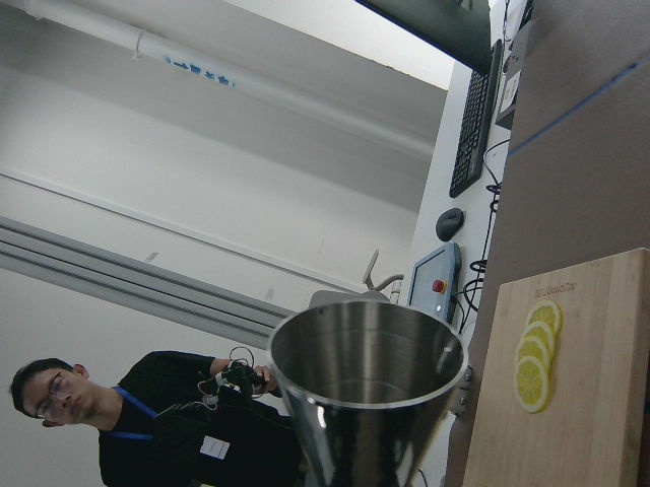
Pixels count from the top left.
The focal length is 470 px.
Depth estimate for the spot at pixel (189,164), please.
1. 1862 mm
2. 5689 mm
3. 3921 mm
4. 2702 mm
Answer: 4
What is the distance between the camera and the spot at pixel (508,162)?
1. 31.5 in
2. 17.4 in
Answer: 1
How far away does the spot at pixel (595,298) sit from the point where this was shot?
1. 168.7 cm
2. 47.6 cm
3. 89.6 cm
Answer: 2
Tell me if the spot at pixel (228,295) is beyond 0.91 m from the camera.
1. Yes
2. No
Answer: 2
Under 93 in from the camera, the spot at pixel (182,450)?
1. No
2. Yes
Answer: 2
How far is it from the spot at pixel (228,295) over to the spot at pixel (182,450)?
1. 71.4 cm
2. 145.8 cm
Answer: 1
